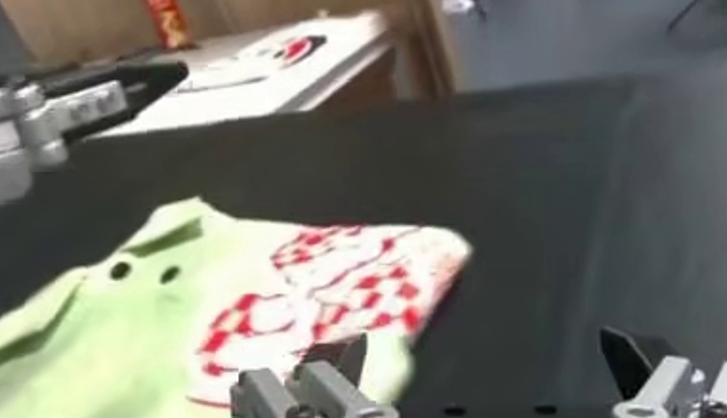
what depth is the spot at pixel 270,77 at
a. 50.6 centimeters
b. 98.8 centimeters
b. 98.8 centimeters
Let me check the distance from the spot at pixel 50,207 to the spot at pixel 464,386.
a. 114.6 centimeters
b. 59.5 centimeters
b. 59.5 centimeters
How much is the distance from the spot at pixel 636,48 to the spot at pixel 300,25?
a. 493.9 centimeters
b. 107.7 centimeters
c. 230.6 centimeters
c. 230.6 centimeters
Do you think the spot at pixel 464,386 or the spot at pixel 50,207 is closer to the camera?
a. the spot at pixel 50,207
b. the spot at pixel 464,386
b. the spot at pixel 464,386
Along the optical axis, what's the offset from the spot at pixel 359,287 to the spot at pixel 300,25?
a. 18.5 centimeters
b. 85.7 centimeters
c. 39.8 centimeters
b. 85.7 centimeters
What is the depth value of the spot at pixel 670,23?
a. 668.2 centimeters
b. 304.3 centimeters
b. 304.3 centimeters
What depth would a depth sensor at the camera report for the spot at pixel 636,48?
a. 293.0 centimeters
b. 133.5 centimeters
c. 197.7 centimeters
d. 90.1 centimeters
a. 293.0 centimeters
